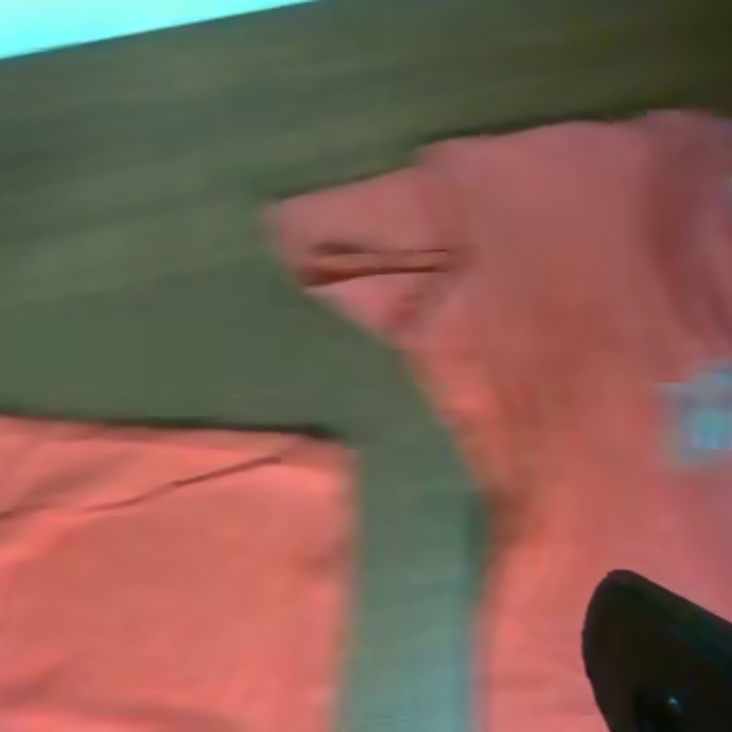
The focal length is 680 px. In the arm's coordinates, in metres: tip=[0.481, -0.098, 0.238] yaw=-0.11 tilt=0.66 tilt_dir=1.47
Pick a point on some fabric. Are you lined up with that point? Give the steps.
Fabric: pixel (144, 545)
Where the gripper would land if lowered straight down: (276, 540)
Error right in the image ≈ -0.064 m
Error up in the image ≈ -0.003 m
Image right, in the arm's axes = (cos(yaw), sin(yaw)) = (cos(-0.11), sin(-0.11)) = (0.994, -0.110)
Image up, in the arm's axes = (-sin(yaw), cos(yaw)) = (0.110, 0.994)
Move = error right * image right + error up * image up = -0.064 * (0.994, -0.110) + (-0.003) * (0.110, 0.994) = (-0.064, 0.004) m
Goal = tip + move = (0.481, -0.098) + (-0.064, 0.004) = (0.417, -0.094) m
Distance to move = sqrt((-0.064)^2 + 0.004^2) = 0.064 m
Lined up (within 0.02 m)? 0.064 >= 0.02, so no
